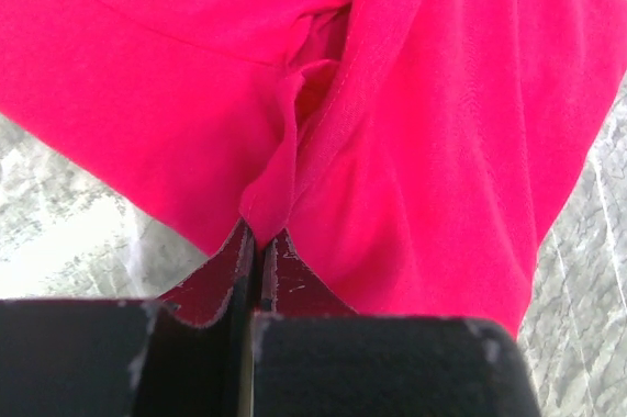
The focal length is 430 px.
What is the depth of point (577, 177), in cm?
22.0
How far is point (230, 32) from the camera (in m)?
0.176
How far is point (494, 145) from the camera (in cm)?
19.9
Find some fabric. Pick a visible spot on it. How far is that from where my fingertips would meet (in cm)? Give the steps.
Where the fingertips would meet: at (265, 229), depth: about 14.9 cm
Fabric: at (385, 87), depth: about 18.5 cm
Ahead = object depth - fingertip depth = 18.5 - 14.9 = 3.6 cm
Right of the fingertips: about 5.0 cm
Down from the fingertips: about -5.7 cm
Straight-line distance = sqrt(ahead^2 + right^2 + down^2) = sqrt(3.6^2 + 5.0^2 + (-5.7)^2) = 8.4 cm
